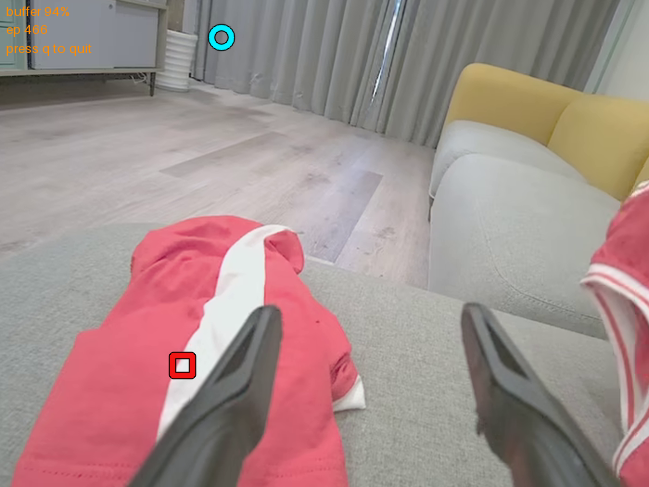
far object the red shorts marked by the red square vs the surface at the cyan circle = The surface at the cyan circle.
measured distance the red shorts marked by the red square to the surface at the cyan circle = 389.4 centimetres.
